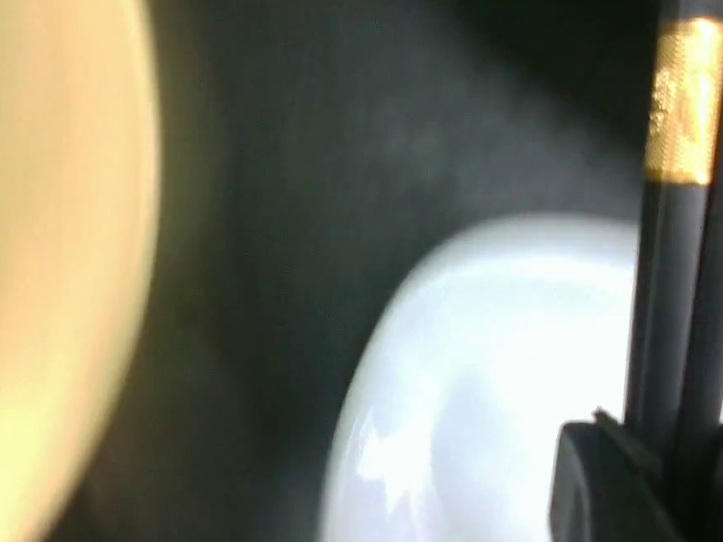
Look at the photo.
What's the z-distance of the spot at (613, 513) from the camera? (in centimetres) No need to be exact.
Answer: 8 centimetres
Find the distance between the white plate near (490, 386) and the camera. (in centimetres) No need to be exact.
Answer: 23 centimetres
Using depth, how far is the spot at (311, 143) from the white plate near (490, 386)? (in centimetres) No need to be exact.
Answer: 9 centimetres
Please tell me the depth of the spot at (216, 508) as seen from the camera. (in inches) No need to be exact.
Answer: 9 inches
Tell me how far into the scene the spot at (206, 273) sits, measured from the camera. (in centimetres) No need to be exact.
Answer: 24 centimetres
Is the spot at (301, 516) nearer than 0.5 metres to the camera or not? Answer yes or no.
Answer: Yes
